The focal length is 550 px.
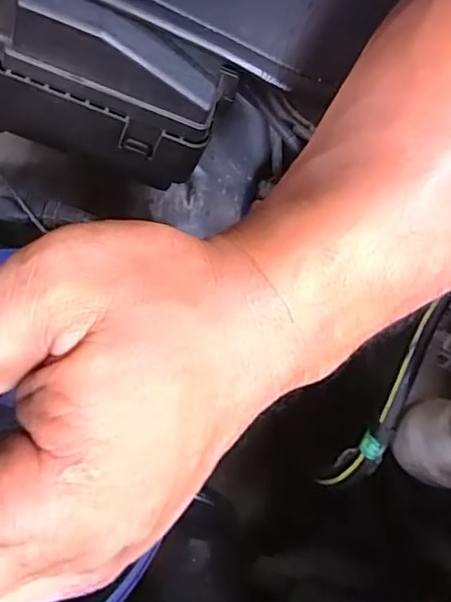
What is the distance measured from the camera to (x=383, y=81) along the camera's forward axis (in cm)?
18.3

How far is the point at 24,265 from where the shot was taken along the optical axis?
0.458ft

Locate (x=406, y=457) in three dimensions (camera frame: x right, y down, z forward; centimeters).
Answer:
(8.9, 7.1, 30.9)

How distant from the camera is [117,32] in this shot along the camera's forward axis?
0.738 ft

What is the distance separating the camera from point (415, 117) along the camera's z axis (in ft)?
0.560

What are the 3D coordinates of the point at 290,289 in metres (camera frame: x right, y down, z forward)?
(0.019, -0.005, 0.165)

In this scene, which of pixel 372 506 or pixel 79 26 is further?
pixel 372 506

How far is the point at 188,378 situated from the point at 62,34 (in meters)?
0.168

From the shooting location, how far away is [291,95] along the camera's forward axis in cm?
38.7

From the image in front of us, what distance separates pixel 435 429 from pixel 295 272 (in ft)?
0.503

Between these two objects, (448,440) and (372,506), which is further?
(372,506)

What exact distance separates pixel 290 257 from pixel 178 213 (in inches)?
10.03

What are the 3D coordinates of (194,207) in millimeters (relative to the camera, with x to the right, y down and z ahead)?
(-23, -72, 409)

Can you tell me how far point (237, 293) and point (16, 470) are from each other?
6.8cm

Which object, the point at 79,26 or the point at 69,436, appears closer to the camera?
the point at 69,436

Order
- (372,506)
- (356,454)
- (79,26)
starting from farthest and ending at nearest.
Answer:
(372,506), (356,454), (79,26)

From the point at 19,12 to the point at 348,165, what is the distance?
15.9 cm

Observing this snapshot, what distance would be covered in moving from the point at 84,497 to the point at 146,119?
18.0 cm

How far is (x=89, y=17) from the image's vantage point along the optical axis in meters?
0.219

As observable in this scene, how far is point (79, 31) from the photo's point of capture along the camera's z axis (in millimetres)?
221

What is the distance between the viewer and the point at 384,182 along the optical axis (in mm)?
167

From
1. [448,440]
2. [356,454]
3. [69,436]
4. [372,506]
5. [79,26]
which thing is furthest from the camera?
[372,506]

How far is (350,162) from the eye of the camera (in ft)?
0.585
